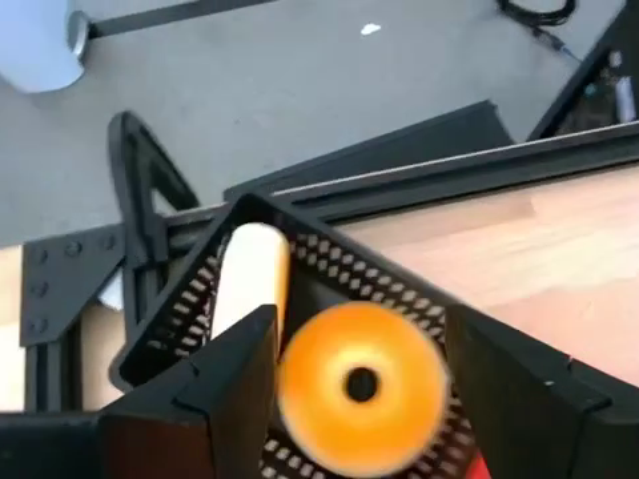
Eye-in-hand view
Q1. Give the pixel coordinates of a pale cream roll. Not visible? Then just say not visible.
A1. (250, 272)

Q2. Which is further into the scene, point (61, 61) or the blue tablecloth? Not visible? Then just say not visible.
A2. not visible

